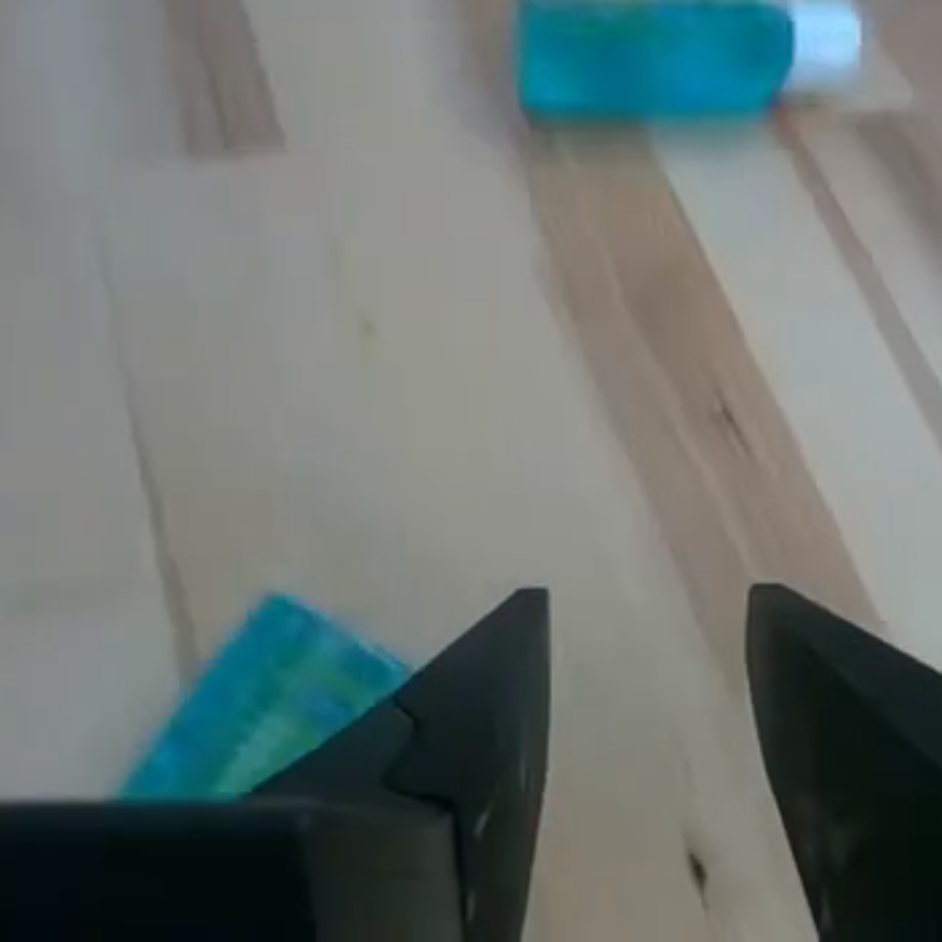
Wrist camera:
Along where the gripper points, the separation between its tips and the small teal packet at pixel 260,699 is 1.0 in.
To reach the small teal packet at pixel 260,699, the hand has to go left.
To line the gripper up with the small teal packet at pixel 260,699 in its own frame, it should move 2.5 in to the left and 1.2 in down.
